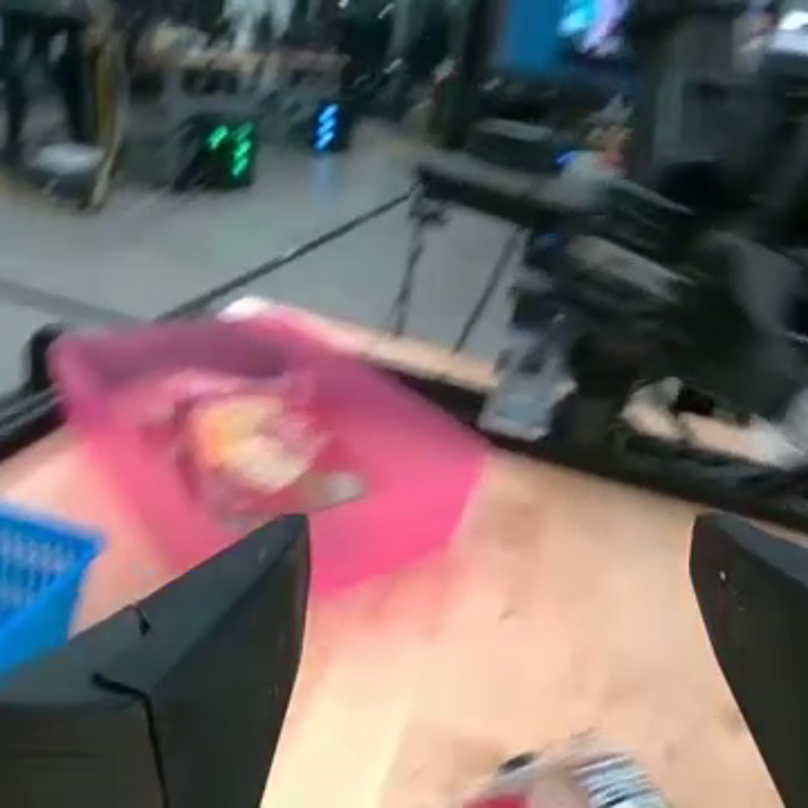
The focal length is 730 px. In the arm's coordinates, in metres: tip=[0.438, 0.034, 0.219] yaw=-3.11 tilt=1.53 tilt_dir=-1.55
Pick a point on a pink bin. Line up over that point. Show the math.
Pink bin: pixel (270, 450)
Going straight down, the gripper lands: below the picture
Gap right in the picture ≈ -0.089 m
Gap up in the picture ≈ 0.331 m
Picture right, in the arm's axes = (cos(yaw), sin(yaw)) = (cos(-3.11), sin(-3.11)) = (-1.000, -0.032)
Picture up, in the arm's axes = (-sin(yaw), cos(yaw)) = (0.032, -1.000)
Move = gap right × picture right + gap up × picture up = -0.089 × (-1.000, -0.032) + 0.331 × (0.032, -1.000) = (0.100, -0.328) m
Goal = tip + move = (0.438, 0.034) + (0.100, -0.328) = (0.538, -0.294) m
Length of the move = √(0.100² + (-0.328)²) = 0.343 m
Already lined up (within 0.02 m)? 0.343 ≥ 0.02, so no
